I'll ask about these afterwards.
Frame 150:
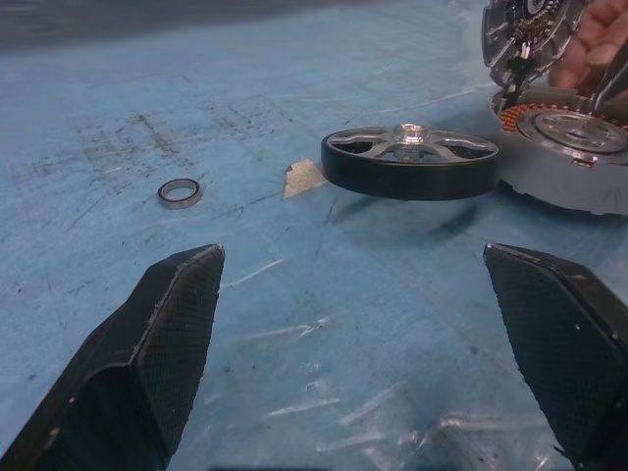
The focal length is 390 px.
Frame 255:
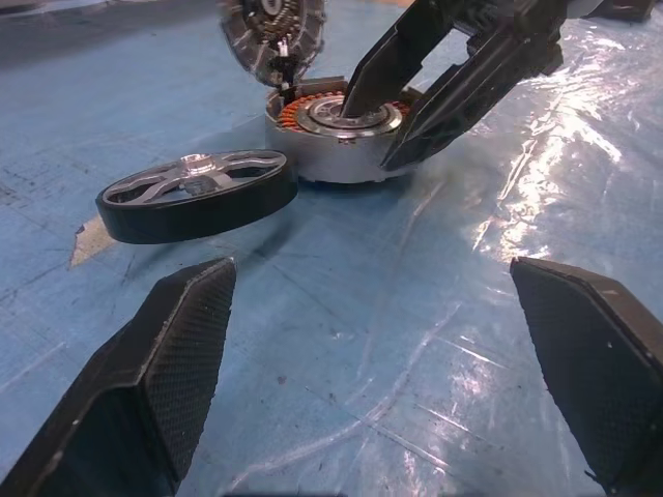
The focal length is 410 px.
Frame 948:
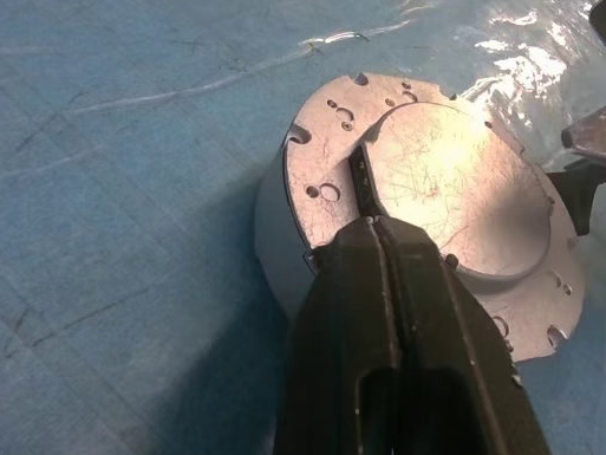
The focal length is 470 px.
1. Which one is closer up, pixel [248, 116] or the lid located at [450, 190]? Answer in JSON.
{"result": "lid located at [450, 190]"}
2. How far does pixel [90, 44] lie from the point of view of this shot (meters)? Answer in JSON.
{"result_m": 0.151}
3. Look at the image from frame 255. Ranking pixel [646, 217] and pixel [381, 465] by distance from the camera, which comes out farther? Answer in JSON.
{"result": "pixel [646, 217]"}
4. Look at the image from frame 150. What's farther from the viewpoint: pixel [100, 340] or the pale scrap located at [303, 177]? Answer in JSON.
{"result": "pale scrap located at [303, 177]"}
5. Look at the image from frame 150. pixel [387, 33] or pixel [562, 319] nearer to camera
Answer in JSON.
{"result": "pixel [562, 319]"}
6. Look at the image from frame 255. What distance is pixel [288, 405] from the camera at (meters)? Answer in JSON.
{"result_m": 0.123}
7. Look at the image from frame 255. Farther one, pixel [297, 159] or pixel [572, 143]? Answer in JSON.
{"result": "pixel [572, 143]"}
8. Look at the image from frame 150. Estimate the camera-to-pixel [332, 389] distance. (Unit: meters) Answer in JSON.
{"result_m": 0.119}
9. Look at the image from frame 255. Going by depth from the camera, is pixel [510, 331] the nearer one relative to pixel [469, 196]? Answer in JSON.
{"result": true}
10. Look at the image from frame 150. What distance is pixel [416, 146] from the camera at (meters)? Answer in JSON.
{"result_m": 0.169}
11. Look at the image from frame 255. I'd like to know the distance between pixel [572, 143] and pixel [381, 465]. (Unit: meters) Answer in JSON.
{"result_m": 0.253}
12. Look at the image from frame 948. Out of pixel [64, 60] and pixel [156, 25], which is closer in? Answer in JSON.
{"result": "pixel [64, 60]"}
